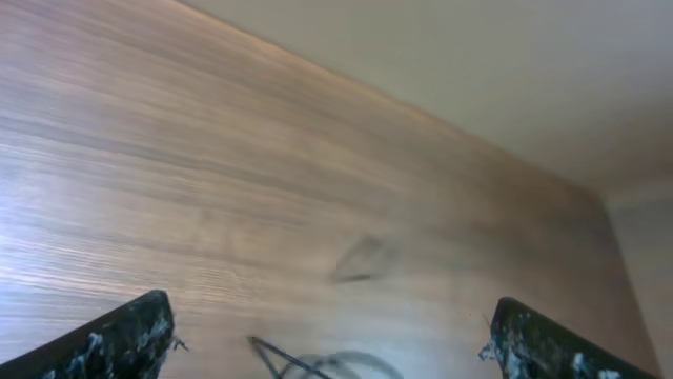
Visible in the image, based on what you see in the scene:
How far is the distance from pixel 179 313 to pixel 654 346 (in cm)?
93.7

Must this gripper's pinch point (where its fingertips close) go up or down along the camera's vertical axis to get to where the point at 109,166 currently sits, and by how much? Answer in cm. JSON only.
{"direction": "up", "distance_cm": 5.8}

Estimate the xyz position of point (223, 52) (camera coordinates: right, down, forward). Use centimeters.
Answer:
(-15.7, -19.0, 46.6)

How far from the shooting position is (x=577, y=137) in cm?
68.3

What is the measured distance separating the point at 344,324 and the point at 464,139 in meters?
0.443

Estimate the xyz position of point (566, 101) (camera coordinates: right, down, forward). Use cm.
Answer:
(40.3, -15.7, 59.6)

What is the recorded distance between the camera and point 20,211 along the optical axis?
29.4cm

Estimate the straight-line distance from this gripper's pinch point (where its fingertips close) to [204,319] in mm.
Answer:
284

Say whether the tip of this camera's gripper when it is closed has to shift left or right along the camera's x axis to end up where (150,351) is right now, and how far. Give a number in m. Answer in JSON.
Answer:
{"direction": "left", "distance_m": 0.046}

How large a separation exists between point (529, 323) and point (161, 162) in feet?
1.244

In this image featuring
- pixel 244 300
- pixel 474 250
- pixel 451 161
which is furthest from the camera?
pixel 451 161

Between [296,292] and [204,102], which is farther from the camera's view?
[204,102]

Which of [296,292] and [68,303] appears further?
[296,292]

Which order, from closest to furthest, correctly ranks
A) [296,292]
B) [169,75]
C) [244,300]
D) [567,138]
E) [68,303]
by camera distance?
[68,303] < [244,300] < [296,292] < [169,75] < [567,138]

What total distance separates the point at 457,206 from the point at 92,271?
0.510 meters

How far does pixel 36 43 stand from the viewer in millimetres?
353

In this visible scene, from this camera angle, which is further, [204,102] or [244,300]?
[204,102]

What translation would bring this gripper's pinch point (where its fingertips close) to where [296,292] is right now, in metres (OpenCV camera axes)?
(-0.046, 0.081, 0.291)

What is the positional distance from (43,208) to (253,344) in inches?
9.07

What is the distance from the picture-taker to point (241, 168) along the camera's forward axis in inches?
16.21

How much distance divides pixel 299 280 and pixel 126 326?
1.074ft

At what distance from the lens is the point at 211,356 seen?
1.058 feet

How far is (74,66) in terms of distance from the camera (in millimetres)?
363

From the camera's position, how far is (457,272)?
0.523 m

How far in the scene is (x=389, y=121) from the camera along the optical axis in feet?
1.900

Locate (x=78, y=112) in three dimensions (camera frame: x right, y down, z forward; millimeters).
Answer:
(-267, -81, 347)

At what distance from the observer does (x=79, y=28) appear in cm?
38.1
